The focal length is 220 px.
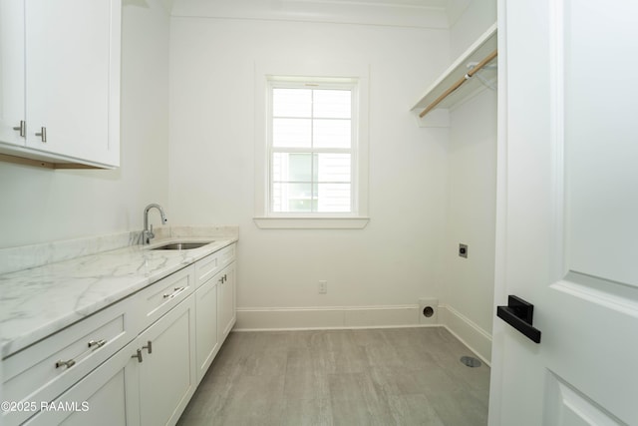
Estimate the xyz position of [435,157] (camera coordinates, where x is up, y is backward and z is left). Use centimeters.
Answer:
(57, -227, -118)

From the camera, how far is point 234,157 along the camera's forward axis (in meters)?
2.17

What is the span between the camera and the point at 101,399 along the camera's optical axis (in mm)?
714

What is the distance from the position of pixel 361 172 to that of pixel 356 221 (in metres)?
0.50

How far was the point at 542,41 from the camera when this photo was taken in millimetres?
504

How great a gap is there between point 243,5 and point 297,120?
1137mm

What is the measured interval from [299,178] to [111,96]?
151 centimetres

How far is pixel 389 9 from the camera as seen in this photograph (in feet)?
7.16

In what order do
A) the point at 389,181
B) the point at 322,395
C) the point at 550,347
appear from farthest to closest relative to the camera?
the point at 389,181 → the point at 322,395 → the point at 550,347

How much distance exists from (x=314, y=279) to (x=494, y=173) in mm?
1779

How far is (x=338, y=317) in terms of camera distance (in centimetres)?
220

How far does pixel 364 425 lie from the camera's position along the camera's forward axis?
1.23 m

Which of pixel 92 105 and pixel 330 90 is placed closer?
pixel 92 105

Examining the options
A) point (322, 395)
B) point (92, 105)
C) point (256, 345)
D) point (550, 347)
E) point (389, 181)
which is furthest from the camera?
point (389, 181)

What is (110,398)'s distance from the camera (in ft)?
2.45

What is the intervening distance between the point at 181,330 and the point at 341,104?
234 centimetres

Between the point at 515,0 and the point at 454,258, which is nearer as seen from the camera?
the point at 515,0

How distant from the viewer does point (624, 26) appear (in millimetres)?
381

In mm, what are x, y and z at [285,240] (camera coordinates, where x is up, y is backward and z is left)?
(-277, -2209, 331)

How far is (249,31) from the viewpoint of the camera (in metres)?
2.15

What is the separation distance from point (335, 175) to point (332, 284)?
112 cm

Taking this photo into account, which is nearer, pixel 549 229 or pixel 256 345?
pixel 549 229

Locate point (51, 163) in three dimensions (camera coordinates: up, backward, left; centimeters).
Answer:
(26, -117, 140)
